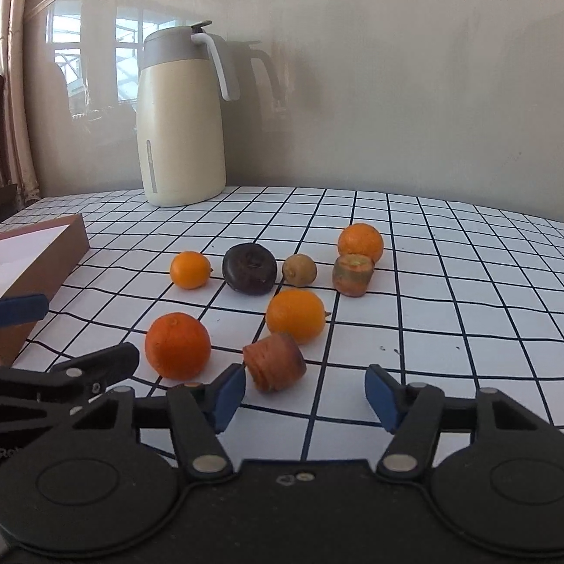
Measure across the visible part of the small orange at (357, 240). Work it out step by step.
Real size ~ 3.9 cm
Opposite edges: (339, 236), (383, 246)
Size in pixels = sqrt((383 - 339)**2 + (246 - 236)**2) = 45 px
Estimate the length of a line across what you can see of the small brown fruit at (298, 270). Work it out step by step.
Real size ~ 2.7 cm
Opposite edges: (282, 270), (316, 270)
Size in pixels = 316 - 282 = 34 px
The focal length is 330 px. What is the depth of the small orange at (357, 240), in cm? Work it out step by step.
Distance = focal length * real size / size in pixels = 330 * 3.9 / 45 = 28.6 cm
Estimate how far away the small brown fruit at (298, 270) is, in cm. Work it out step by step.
Distance = focal length * real size / size in pixels = 330 * 2.7 / 34 = 26.2 cm
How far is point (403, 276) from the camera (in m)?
0.274
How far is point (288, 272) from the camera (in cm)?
24.9
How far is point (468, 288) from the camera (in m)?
0.257
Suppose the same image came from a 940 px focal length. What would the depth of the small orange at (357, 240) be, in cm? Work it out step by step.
Distance = focal length * real size / size in pixels = 940 * 3.9 / 45 = 81.5 cm
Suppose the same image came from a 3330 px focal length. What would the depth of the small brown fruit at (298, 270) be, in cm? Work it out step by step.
Distance = focal length * real size / size in pixels = 3330 * 2.7 / 34 = 264.4 cm
